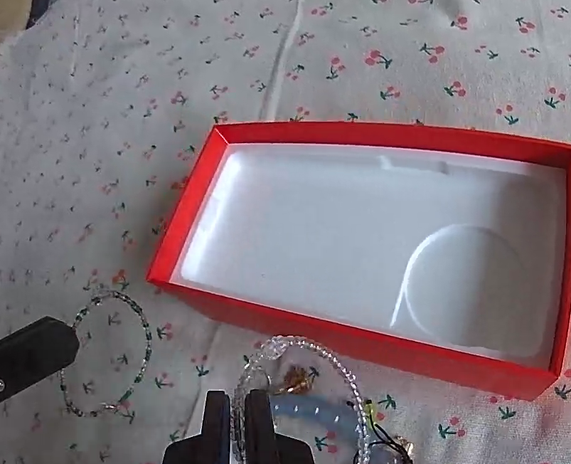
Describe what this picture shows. An open, empty box with a moulded insert sits on a cherry-patterned cloth, with beaded bracelets and other small pieces of jewellery near black gripper jaws in front of it.
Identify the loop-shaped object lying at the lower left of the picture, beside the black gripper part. It is a beaded bracelet with clear and dark green beads.
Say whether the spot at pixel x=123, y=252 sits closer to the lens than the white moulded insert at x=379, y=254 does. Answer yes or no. no
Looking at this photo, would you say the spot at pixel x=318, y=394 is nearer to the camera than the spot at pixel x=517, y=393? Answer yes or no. no
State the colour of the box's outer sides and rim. Bright red
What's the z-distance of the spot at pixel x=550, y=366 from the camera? 124 millimeters
